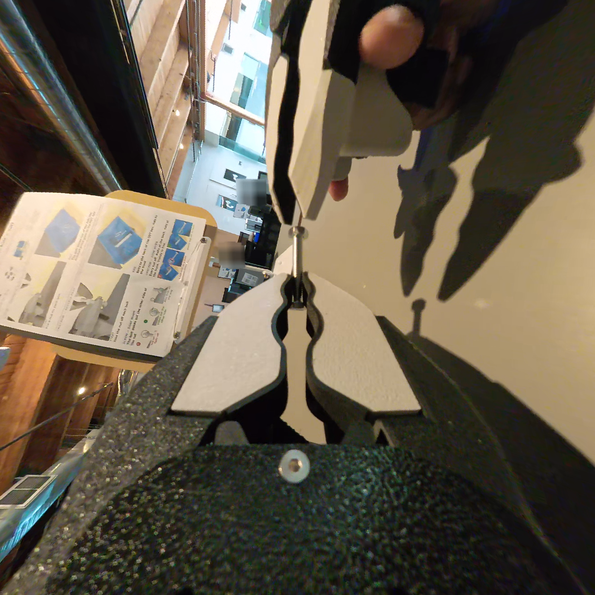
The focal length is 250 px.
From the camera's point of view, how much farther is the surface at <381, 245> than the surface at <149, 580> (inches)? Use a full sentence.
Compared with the surface at <149, 580>, the surface at <381, 245> is farther from the lens by 6.7 inches.
For the log: distance between the surface at <124, 571> and the surface at <85, 81> (inches)? Reply in plain English.
Straight-line distance, the surface at <124, 571> to the surface at <85, 81>: 140.1 inches.
Of the two, the surface at <85, 81> and the surface at <124, 571>, which one is farther back? Use a full sentence.
Looking at the surface at <85, 81> and the surface at <124, 571>, the one further back is the surface at <85, 81>.
Work out which of the surface at <198, 507> and the surface at <44, 227> is closer to the camera. Use a full sentence.
In the comparison between the surface at <198, 507> and the surface at <44, 227>, the closer to the camera is the surface at <198, 507>.
What distance separates the surface at <198, 507> from the surface at <149, 580> (inches)? Use a full sentence.
The 3D distance between the surface at <198, 507> and the surface at <149, 580> comes to 0.4 inches.
Depth to the surface at <569, 31>, please. Give it in inches. Use a full sentence.
The surface at <569, 31> is at a depth of 4.5 inches.
